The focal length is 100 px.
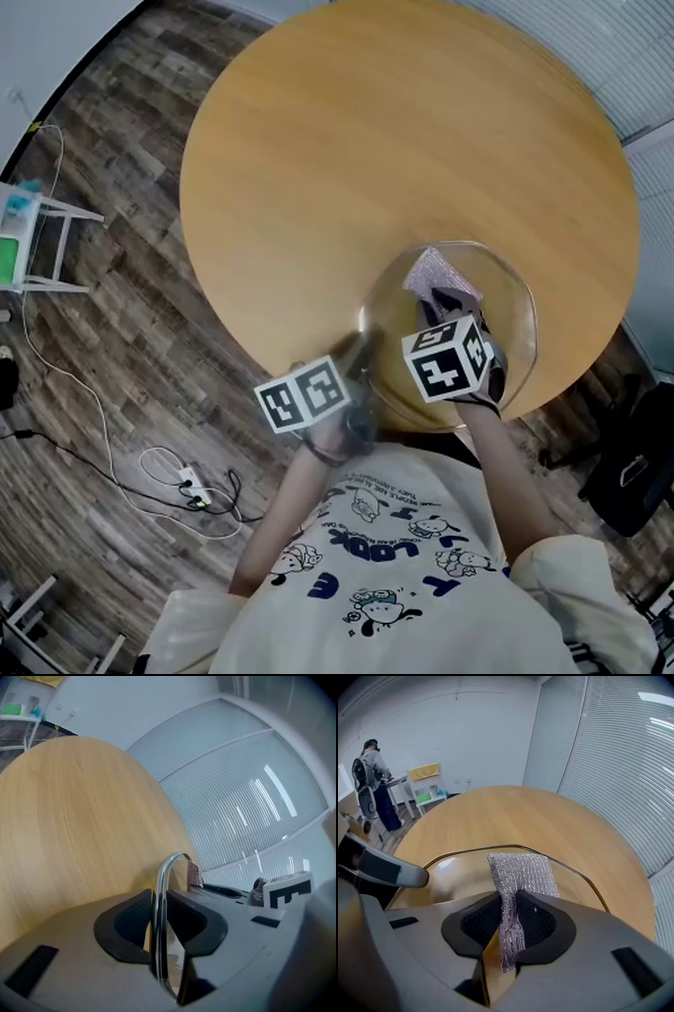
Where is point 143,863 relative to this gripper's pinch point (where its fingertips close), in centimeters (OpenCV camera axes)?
(-4.3, -1.4, 8.1)

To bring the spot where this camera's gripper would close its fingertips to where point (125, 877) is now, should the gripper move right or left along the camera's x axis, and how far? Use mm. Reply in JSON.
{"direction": "left", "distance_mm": 60}

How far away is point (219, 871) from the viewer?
817 mm

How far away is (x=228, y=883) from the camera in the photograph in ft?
2.58

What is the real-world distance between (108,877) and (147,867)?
0.09 m

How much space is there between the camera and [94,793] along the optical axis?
136mm

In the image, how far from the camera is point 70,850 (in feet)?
0.26

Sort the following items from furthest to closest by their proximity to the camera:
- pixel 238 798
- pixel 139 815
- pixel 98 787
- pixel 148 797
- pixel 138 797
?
1. pixel 238 798
2. pixel 148 797
3. pixel 138 797
4. pixel 139 815
5. pixel 98 787

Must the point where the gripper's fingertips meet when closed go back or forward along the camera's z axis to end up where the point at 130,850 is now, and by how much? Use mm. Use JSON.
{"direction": "forward", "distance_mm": 64}

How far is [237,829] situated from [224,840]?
0.15 m

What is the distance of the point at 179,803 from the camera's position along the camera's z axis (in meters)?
0.94

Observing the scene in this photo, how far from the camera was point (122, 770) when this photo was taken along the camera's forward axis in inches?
10.28

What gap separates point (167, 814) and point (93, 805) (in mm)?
405

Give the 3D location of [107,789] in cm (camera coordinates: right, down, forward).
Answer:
(-12.4, -11.5, 16.8)

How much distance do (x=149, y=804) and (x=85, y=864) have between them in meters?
0.30

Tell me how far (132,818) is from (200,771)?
39.12 inches

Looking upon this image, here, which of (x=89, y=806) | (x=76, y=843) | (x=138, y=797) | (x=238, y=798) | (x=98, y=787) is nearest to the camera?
(x=76, y=843)

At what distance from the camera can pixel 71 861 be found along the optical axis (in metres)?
0.08

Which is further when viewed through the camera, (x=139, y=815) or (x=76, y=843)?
(x=139, y=815)

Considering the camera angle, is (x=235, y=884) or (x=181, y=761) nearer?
(x=235, y=884)

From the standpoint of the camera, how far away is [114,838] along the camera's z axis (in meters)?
0.15

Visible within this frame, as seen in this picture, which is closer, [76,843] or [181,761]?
[76,843]

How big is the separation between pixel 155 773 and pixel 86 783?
3.804 ft

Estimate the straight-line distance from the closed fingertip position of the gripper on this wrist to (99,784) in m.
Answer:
0.22

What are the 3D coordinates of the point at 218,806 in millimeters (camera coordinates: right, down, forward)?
(451, -327, 806)

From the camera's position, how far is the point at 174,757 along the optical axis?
36.75 inches

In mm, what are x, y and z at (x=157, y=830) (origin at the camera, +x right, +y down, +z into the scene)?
(-32, -44, 316)
